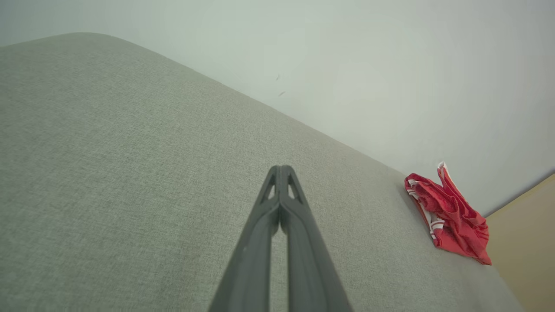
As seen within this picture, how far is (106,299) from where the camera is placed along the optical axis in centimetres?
13.3

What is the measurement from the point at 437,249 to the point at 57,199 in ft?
1.770

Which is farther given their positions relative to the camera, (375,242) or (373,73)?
(373,73)

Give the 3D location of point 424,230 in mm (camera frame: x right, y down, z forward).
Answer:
(291, 132, 408)

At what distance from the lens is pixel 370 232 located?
1.037 feet

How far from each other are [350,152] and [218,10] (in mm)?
447

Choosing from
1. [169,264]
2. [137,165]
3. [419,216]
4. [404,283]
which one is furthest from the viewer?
[419,216]

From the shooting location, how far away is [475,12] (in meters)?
0.476

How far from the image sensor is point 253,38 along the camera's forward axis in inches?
19.53

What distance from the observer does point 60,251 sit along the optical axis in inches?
5.32

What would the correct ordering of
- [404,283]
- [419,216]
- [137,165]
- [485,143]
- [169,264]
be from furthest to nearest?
[485,143] → [419,216] → [404,283] → [137,165] → [169,264]

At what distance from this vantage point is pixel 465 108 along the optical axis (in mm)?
637

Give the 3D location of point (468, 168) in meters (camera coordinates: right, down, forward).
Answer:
(0.745, 0.016, 0.791)

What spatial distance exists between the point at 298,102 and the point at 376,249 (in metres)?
0.437

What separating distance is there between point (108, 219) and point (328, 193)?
0.898ft

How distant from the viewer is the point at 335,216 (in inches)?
11.87

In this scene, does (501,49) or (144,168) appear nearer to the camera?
(144,168)

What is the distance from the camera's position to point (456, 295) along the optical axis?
323 mm

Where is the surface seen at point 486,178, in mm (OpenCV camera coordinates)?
(862, 57, 829)

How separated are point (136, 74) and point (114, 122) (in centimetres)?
12.8

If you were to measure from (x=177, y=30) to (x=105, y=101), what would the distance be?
1.089 feet

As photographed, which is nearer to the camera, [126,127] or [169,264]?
[169,264]

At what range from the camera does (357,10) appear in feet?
1.530
